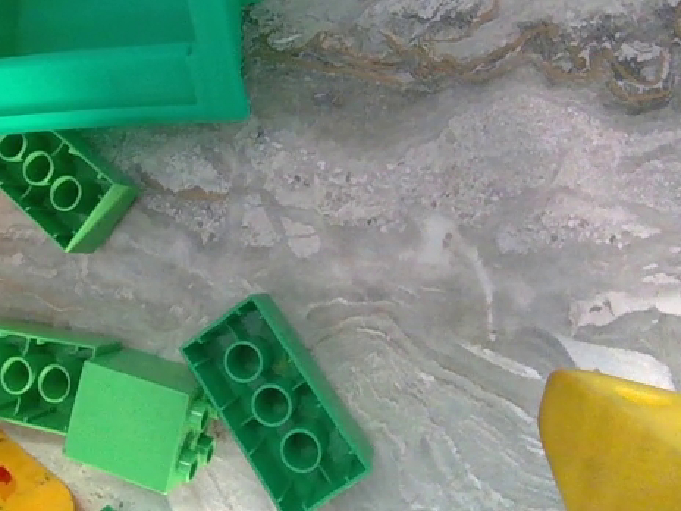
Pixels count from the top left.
the green lego at (306, 445) forward offset from the jaw tips along the gripper's pointing direction = 2.4 in
the small green block at (74, 193) forward offset from the jaw tips along the gripper's pointing direction = 5.0 in
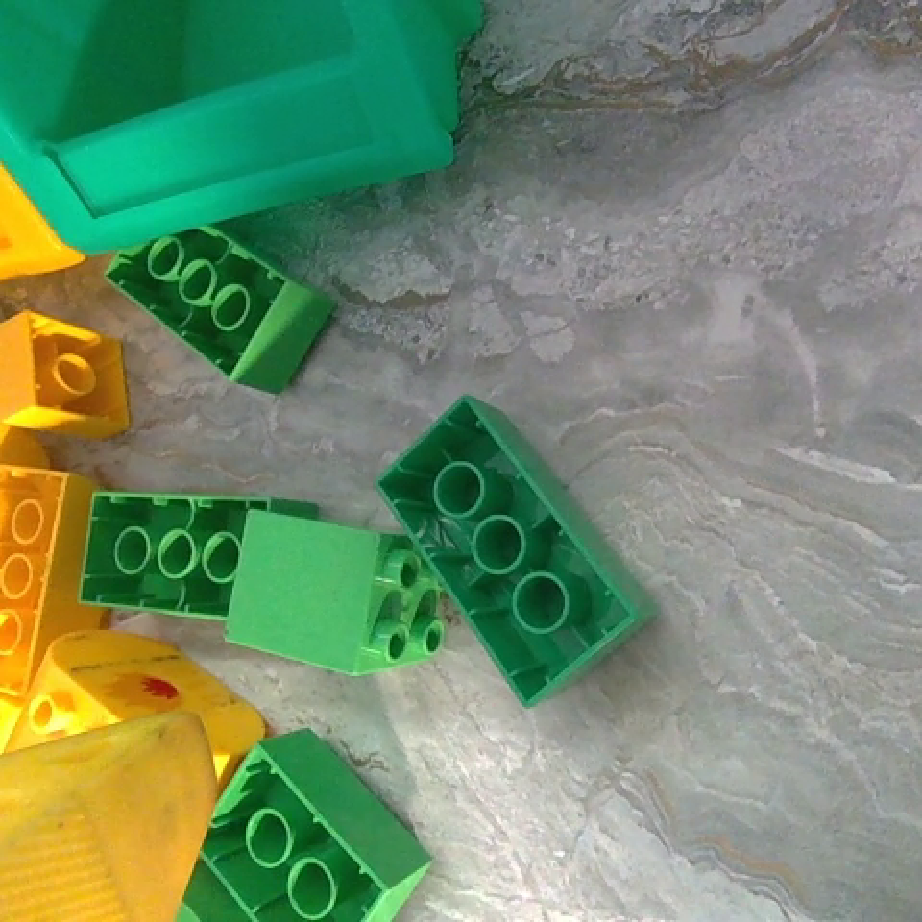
the green lego at (544, 594) forward offset from the jaw tips along the gripper's pointing direction = 2.7 in
the small green block at (160, 548) forward offset from the jaw tips along the gripper's pointing direction = 4.0 in
